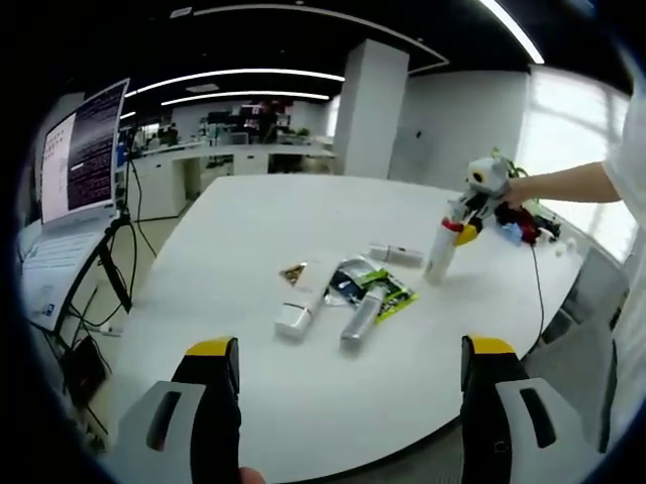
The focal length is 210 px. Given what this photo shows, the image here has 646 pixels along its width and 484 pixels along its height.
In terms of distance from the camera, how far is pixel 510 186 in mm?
321

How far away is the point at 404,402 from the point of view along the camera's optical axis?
191mm

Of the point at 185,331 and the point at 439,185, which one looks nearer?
the point at 185,331

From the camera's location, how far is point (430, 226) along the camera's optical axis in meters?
0.685

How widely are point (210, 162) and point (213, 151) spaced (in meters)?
2.573

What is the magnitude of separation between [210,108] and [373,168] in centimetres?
496.1

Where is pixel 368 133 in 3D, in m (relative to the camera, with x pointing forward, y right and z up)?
(2.584, 0.330, 1.554)

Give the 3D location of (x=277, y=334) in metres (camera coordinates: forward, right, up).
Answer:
(0.257, -0.089, -0.113)

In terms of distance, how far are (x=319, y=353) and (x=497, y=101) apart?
3015mm

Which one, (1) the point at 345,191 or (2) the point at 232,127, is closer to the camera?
(1) the point at 345,191

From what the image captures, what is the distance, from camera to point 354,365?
9.21 inches

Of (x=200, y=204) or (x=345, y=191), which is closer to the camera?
(x=200, y=204)

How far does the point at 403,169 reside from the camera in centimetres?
335.3

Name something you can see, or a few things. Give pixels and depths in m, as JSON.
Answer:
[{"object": "green packet", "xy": [392, 299], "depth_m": 0.345}, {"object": "silver tube", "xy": [358, 316], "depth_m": 0.271}]

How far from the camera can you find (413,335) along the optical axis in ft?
0.934

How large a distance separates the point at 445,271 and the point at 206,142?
5.419 m

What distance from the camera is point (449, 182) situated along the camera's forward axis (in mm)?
2563

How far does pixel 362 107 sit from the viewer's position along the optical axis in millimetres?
2337
